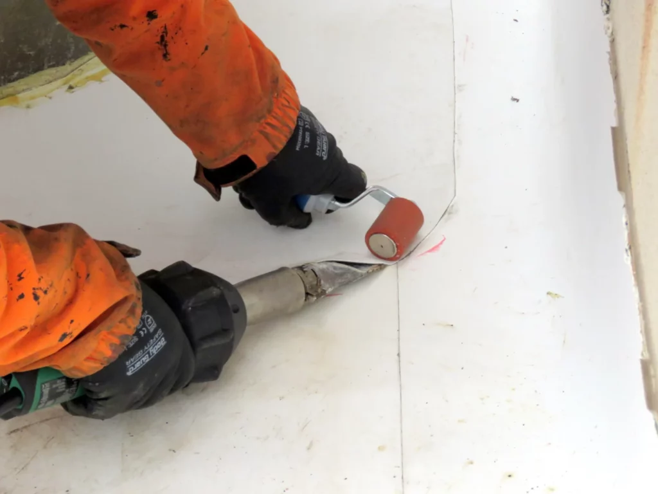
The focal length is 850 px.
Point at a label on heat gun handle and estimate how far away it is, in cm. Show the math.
Location: (56, 392)
Edge pixels: (34, 408), (79, 381)
Size in the image = √((79 - 34)² + (408 - 381)²) = 52 px
Real size ≈ 3.8 cm
Distance = focal length · real size / size in the image = 850 · 3.8 / 52 = 62.1 cm
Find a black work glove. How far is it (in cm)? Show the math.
Location: (299, 175)
Edge pixels: (244, 206), (341, 153)
Size in the image = √((341 - 244)² + (206 - 153)²) = 111 px
Real size ≈ 9.4 cm
Distance = focal length · real size / size in the image = 850 · 9.4 / 111 = 72.0 cm
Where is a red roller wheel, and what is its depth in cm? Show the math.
Location: (394, 229)
Edge pixels: (376, 255), (412, 202)
Size in the image = √((412 - 376)² + (255 - 202)²) = 64 px
Real size ≈ 5.5 cm
Distance = focal length · real size / size in the image = 850 · 5.5 / 64 = 73.0 cm
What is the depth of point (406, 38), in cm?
91.4
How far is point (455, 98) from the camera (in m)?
0.85
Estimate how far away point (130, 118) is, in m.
0.91
